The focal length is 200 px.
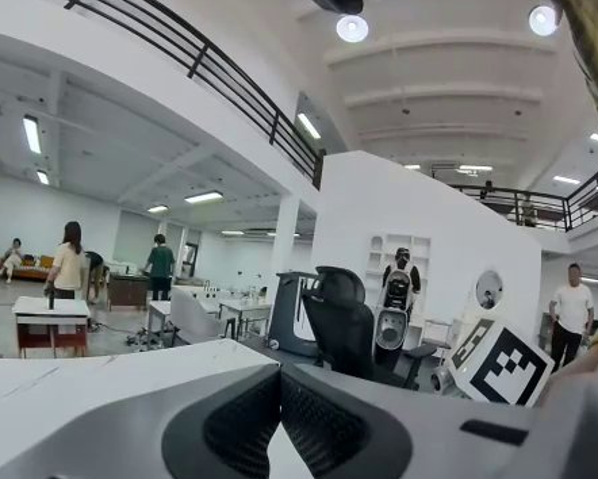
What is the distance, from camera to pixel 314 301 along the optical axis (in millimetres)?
994

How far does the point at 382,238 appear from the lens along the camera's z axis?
3233 mm

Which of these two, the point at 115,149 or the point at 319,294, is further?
the point at 115,149

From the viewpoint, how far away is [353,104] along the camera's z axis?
542.3 centimetres

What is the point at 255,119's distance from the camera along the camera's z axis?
9.088 ft

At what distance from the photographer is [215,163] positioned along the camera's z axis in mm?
3058

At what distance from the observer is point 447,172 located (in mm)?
6419

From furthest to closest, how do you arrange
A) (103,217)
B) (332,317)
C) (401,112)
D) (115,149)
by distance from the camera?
(401,112) > (103,217) > (115,149) > (332,317)

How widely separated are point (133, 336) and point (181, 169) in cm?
279.7

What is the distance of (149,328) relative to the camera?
1.746 meters

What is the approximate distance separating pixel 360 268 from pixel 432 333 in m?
1.534

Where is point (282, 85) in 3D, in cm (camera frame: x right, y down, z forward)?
(-26.2, -298.9, 352.6)

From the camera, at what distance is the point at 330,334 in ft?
3.288

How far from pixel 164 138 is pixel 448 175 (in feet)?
27.290

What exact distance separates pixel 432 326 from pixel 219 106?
4.093 m

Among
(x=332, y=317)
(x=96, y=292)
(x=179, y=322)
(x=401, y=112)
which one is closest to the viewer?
(x=332, y=317)

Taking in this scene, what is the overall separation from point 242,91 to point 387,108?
4599mm

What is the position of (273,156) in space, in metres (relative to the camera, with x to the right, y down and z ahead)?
(-0.351, -1.233, 2.921)

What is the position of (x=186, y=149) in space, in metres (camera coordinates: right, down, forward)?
(-1.627, -1.380, 2.666)

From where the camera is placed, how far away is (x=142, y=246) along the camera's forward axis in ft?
17.459

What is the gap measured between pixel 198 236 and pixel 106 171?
3626mm

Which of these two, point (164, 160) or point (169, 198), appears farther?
point (169, 198)

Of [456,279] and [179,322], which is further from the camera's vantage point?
[456,279]
